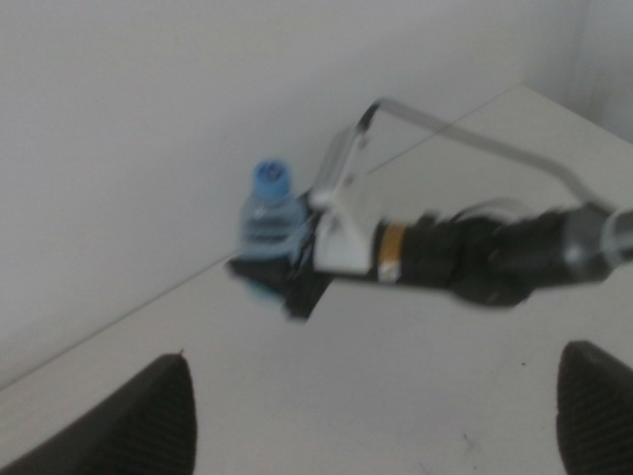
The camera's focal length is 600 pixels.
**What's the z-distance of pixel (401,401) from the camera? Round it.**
61 centimetres.

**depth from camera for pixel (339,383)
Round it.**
64 centimetres.

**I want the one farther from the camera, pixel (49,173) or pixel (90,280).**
Pixel (90,280).

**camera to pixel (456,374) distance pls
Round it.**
62 centimetres.

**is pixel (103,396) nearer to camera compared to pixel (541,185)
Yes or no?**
Yes.

